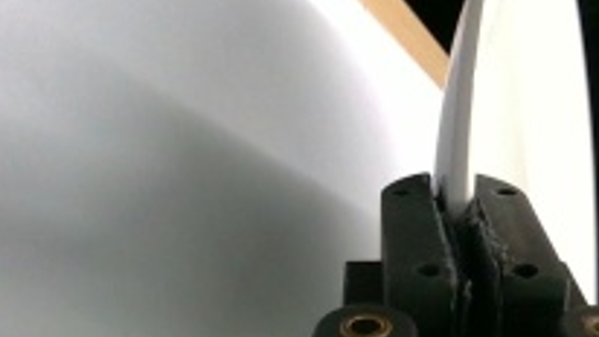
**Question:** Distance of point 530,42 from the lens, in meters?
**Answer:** 0.223 m.

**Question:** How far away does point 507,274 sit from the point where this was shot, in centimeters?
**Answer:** 7.7 cm.

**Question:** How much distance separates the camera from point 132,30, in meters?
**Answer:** 0.203 m.

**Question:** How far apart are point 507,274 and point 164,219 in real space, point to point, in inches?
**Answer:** 5.2 in.

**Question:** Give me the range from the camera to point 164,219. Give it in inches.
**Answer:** 7.6 in.

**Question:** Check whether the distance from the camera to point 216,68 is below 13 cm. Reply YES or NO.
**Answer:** NO.

